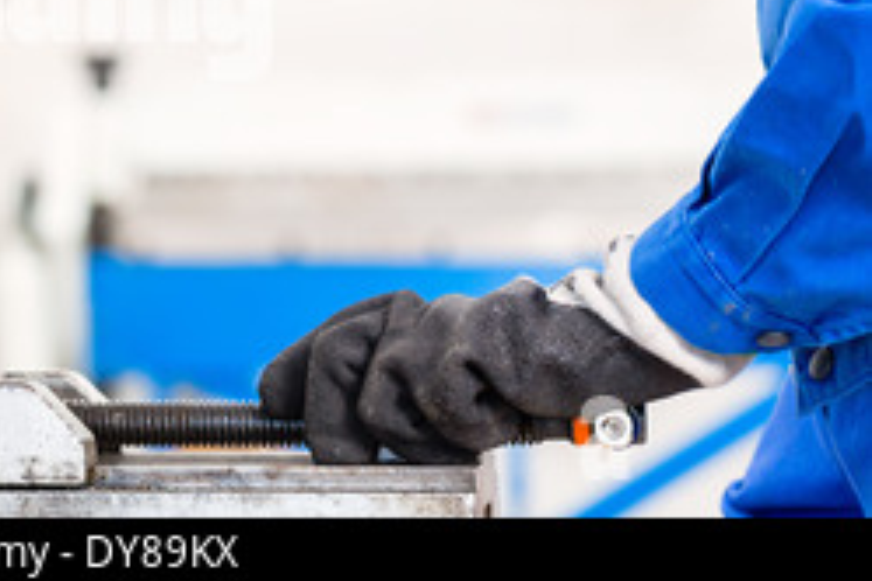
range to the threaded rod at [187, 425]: 4.5 ft
